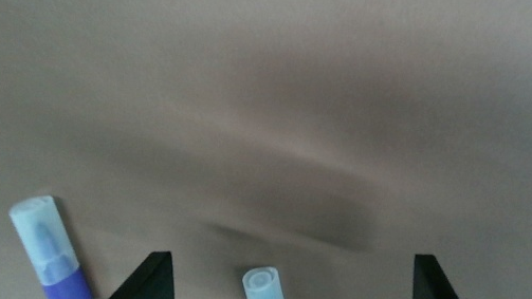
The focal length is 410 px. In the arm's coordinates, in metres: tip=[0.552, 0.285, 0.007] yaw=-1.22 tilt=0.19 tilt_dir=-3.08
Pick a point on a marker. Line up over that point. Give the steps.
Marker: at (37, 220)
Where the gripper would land: (301, 245)
Offset right in the picture ≈ -0.109 m
Offset up in the picture ≈ 0.016 m
Picture right, in the arm's axes = (cos(yaw), sin(yaw)) = (cos(-1.22), sin(-1.22)) = (0.344, -0.939)
Picture up, in the arm's axes = (-sin(yaw), cos(yaw)) = (0.939, 0.344)
Move = offset right × picture right + offset up × picture up = -0.109 × (0.344, -0.939) + 0.016 × (0.939, 0.344) = (-0.022, 0.108) m
New position = tip + move = (0.552, 0.285) + (-0.022, 0.108) = (0.530, 0.393) m
Length of the move = √((-0.022)² + 0.108²) = 0.110 m
Lined up before the move (within 0.02 m)? 0.110 ≥ 0.02, so no
